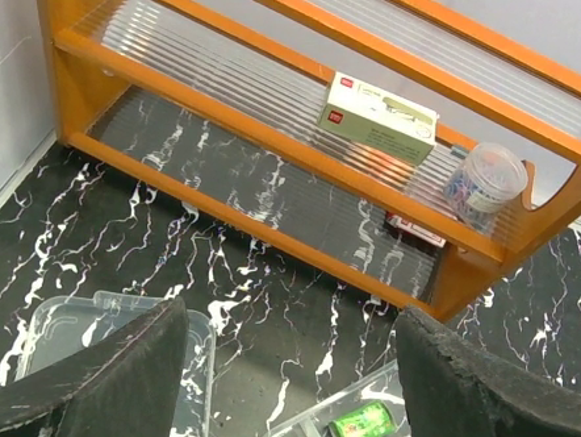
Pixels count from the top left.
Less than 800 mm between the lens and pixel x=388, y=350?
yes

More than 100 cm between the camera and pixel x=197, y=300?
no

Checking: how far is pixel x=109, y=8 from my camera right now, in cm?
Roughly 54.2 cm.

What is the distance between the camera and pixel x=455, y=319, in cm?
About 62.2 cm.

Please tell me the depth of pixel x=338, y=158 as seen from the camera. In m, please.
Roughly 0.513 m from the viewpoint.

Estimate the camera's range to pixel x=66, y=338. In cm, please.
Estimated at 48.6 cm.

